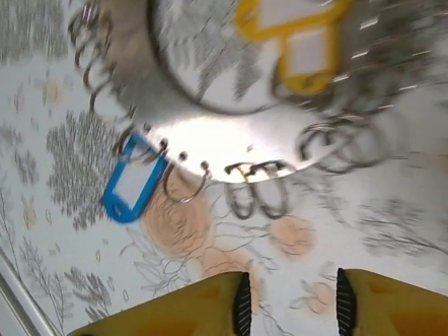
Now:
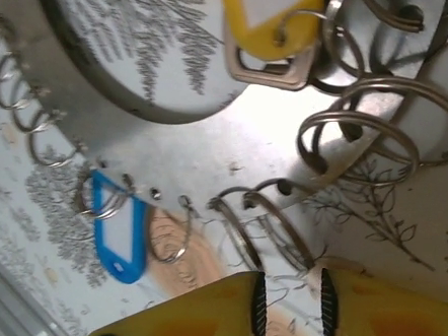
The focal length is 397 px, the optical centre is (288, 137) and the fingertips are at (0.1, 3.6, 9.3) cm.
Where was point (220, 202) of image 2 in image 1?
[231, 169]
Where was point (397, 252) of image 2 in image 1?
[332, 215]
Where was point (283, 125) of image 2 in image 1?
[288, 129]
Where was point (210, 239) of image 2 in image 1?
[208, 196]
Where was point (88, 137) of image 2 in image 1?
[142, 108]
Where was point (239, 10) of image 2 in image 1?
[288, 64]
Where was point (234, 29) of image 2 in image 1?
[281, 72]
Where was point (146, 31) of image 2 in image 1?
[217, 56]
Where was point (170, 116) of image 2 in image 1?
[214, 108]
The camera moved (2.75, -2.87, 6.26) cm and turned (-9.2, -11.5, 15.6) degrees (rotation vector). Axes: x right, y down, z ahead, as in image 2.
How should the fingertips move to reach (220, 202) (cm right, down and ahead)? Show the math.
Same point in image 1: (231, 169)
Lens distortion: small
Without the rotation = (231, 169) rotated by (9.2, 11.5, -15.6) degrees = (312, 109)
Parallax in y = 109 - 202 = -93 px
Pixels from centre = 109 - 137 = -28 px
Depth = (focal length × move down - pixels from centre × move ahead) / parallax = (397 × (-2.87) - (-28) × 6.26) / (-93) = (-1139.39 - (-175.28)) / (-93) = -964.11 / (-93) = 10.4 cm
Right of the camera = (x - centre x) × depth / focal length = (220 - 288) × 10.4 / 397 = -1.8 cm
Down from the camera = (y - centre y) × depth / focal length = (202 - 137) × 10.4 / 397 = 1.7 cm
From the fingertips = (right, down, depth) - fingertips = (-1.8, 1.7, 10.4) - (0.1, 3.6, 9.3) = (-1.9, -1.9, 1.1) cm
Between the fingers? no
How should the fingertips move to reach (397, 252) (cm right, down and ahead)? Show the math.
Same point in image 1: (332, 215)
Lens distortion: small
Without the rotation = (332, 215) rotated by (9.2, 11.5, -15.6) degrees = (425, 127)
Parallax in y = 127 - 252 = -125 px
Pixels from centre = 127 - 137 = -10 px
Depth = (focal length × move down - pixels from centre × move ahead) / parallax = (397 × (-2.87) - (-10) × 6.26) / (-125) = (-1139.39 - (-62.6)) / (-125) = -1076.79 / (-125) = 8.6 cm
Right of the camera = (x - centre x) × depth / focal length = (397 - 288) × 8.6 / 397 = 2.4 cm
Down from the camera = (y - centre y) × depth / focal length = (252 - 137) × 8.6 / 397 = 2.5 cm
From the fingertips = (right, down, depth) - fingertips = (2.4, 2.5, 8.6) - (0.1, 3.6, 9.3) = (2.3, -1.1, -0.7) cm
Between the fingers? maybe
